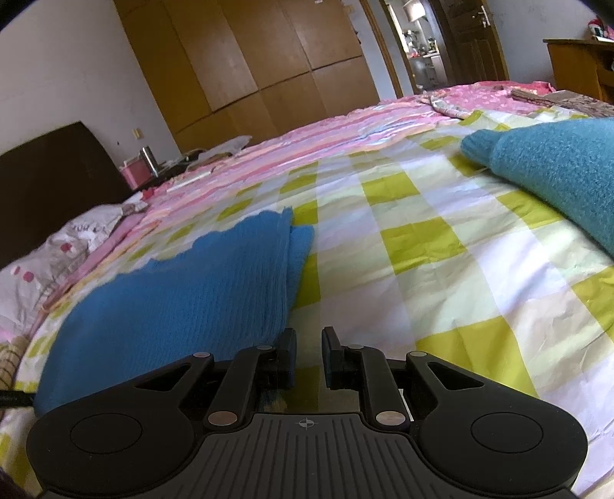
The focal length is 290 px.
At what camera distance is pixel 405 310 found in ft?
0.540

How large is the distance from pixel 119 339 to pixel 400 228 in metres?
0.257

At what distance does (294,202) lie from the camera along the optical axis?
360 mm

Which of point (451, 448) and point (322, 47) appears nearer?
point (451, 448)

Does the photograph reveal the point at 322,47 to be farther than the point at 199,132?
No

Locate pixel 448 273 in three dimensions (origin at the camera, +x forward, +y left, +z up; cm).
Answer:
(17.1, -9.1, -0.6)

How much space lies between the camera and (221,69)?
1.797 meters

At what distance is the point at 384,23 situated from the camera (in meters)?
2.534

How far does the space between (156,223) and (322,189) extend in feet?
1.946

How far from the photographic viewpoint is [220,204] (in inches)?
20.39

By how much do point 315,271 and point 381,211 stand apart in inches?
3.67

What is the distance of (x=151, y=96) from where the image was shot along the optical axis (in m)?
1.887

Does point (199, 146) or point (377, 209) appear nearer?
point (377, 209)

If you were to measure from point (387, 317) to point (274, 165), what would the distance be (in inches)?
22.01

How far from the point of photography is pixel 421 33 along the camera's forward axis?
10.782ft

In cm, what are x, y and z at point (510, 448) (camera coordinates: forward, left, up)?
(3.8, -4.1, -3.7)

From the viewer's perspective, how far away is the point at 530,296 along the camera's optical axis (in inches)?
5.19

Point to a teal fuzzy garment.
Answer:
[556,164]
